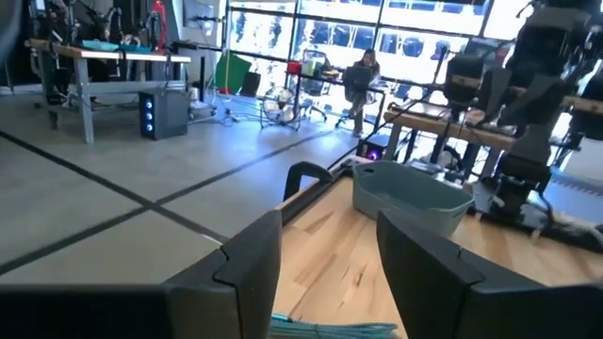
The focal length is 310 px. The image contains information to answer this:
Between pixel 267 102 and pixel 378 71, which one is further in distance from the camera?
pixel 267 102

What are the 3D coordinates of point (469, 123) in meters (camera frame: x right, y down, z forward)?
(0.954, -0.279, 1.743)

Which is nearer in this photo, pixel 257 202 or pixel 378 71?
pixel 257 202

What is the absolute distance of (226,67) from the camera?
4911 millimetres

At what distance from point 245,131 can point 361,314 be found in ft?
12.56

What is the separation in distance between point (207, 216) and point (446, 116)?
166.9cm

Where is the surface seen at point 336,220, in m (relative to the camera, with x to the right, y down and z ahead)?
(0.060, 0.088, 0.553)

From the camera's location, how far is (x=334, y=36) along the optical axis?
4347 mm

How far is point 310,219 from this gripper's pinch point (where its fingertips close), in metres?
0.44

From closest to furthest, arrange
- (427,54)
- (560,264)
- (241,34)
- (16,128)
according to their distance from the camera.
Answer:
(560,264) → (16,128) → (427,54) → (241,34)

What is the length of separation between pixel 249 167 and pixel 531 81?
2678 millimetres

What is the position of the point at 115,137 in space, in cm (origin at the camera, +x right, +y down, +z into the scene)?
(-194.8, -36.6, 314.0)

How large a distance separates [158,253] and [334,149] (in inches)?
102.97

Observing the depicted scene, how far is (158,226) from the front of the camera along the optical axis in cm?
184.7

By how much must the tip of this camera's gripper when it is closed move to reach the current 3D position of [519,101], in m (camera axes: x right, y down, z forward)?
(0.248, -0.104, 0.251)

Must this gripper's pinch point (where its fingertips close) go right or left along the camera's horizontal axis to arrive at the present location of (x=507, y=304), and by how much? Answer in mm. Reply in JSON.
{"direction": "right", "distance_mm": 22}

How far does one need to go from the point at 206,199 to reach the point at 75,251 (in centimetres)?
86.2

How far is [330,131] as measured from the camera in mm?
4638

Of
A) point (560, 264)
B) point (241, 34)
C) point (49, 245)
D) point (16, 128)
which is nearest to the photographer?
point (560, 264)

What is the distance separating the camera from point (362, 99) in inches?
155.19

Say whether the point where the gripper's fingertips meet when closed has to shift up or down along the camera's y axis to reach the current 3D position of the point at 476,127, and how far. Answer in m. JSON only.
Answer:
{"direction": "up", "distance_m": 0.271}

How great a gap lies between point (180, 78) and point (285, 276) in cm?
400.9

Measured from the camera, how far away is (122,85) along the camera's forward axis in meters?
3.00

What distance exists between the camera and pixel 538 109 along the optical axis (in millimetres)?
364

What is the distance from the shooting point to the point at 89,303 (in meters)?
0.04

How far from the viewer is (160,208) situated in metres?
2.03
